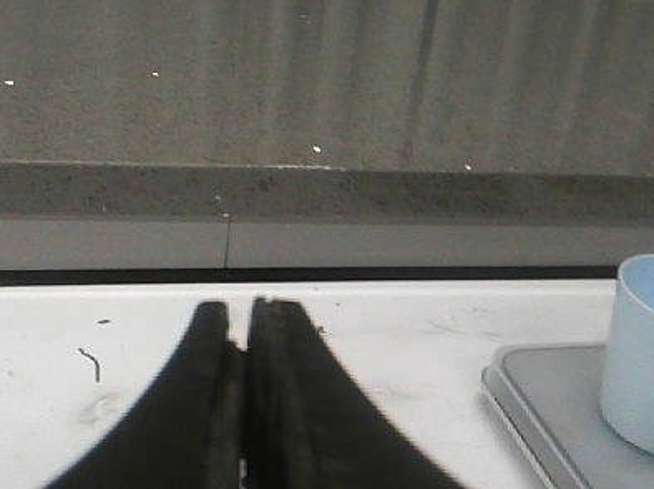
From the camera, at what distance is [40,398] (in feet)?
1.519

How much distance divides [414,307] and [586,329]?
0.402 ft

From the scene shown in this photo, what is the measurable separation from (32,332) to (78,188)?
9.8 centimetres

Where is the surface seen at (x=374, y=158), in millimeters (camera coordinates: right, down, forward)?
(35, -63, 597)

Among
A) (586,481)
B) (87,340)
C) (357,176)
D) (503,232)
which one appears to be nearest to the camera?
(586,481)

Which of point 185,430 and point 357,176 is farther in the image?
point 357,176

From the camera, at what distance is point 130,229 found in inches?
22.10

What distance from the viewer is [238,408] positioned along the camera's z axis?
0.101 metres

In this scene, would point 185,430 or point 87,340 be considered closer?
point 185,430

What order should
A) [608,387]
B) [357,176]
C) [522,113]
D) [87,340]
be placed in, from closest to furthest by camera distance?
[608,387], [87,340], [357,176], [522,113]

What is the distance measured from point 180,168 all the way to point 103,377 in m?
0.146

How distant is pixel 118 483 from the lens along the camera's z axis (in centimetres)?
7.2

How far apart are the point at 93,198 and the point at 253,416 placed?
459 millimetres

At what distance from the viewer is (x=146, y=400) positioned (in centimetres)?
9.0

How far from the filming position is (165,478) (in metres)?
0.073

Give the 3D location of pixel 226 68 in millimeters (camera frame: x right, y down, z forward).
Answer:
(-92, -162, 738)

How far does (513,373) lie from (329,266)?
179mm

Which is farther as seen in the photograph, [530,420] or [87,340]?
[87,340]

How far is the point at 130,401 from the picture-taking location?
471 mm

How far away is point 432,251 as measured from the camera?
0.634 metres

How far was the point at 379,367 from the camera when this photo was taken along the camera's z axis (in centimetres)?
53.7

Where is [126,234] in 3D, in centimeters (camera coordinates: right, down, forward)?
(-14.0, -0.7, 56.3)

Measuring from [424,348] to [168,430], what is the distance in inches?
19.23
